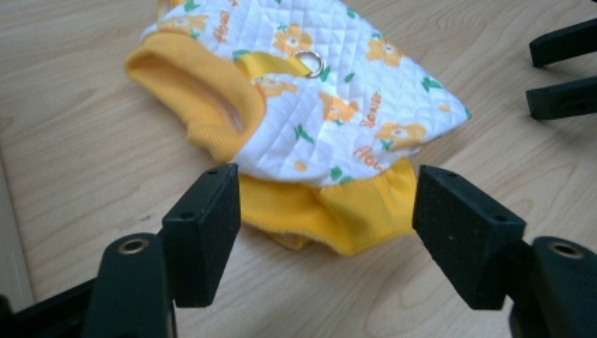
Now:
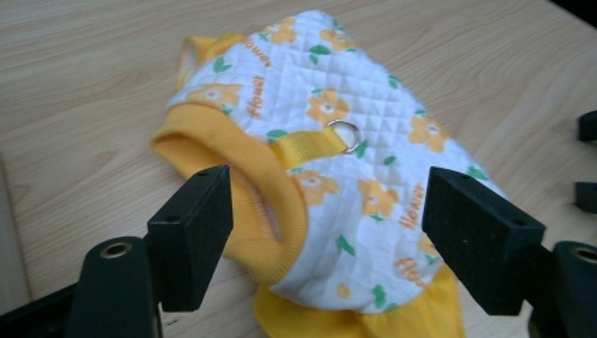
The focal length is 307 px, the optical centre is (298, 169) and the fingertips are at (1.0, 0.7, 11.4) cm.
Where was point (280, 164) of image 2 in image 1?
[244, 77]
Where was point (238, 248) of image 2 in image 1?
[201, 130]
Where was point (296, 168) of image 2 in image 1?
[259, 76]
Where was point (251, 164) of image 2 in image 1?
[217, 76]
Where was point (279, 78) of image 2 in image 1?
[246, 15]
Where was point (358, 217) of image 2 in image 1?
[319, 121]
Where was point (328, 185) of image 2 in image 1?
[288, 87]
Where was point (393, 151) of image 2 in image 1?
[352, 69]
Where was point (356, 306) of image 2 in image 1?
[313, 177]
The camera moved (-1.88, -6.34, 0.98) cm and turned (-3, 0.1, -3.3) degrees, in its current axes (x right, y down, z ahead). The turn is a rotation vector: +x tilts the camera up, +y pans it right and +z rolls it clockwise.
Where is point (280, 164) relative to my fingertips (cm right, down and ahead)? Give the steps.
Same point in image 1: (244, 77)
Lens distortion: small
Corrected for the turn = (244, 77) rotated by (3, -0.1, 3.3) degrees = (248, 56)
Disparity in y = 56 - 164 = -108 px
Pixels from centre = 56 - 169 = -113 px
Depth = (focal length * move down - pixels from centre * move ahead) / disparity = (307 * (-6.34) - (-113) * 0.98) / (-108) = (-1946.38 - (-110.74)) / (-108) = -1835.64 / (-108) = 17.0 cm
Right of the camera = (x - centre x) * depth / focal length = (280 - 298) * 17.0 / 307 = -1.0 cm
Down from the camera = (y - centre y) * depth / focal length = (164 - 169) * 17.0 / 307 = -0.3 cm
Offset = (right, down, depth) - fingertips = (-1.0, -0.3, 17.0) - (1.0, 0.7, 11.4) = (-2.0, -1.0, 5.6) cm
Is that point where the fingertips would close? no
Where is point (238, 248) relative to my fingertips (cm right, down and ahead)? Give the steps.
Same point in image 1: (201, 130)
Lens distortion: small
Corrected for the turn = (201, 130) rotated by (3, -0.1, 3.3) degrees = (202, 108)
Disparity in y = 108 - 248 = -140 px
Pixels from centre = 108 - 169 = -61 px
Depth = (focal length * move down - pixels from centre * move ahead) / disparity = (307 * (-6.34) - (-61) * 0.98) / (-140) = (-1946.38 - (-59.78)) / (-140) = -1886.6 / (-140) = 13.5 cm
Right of the camera = (x - centre x) * depth / focal length = (238 - 298) * 13.5 / 307 = -2.6 cm
Down from the camera = (y - centre y) * depth / focal length = (248 - 169) * 13.5 / 307 = 3.5 cm
Offset = (right, down, depth) - fingertips = (-2.6, 3.5, 13.5) - (1.0, 0.7, 11.4) = (-3.6, 2.8, 2.1) cm
Is that point where the fingertips would close? no
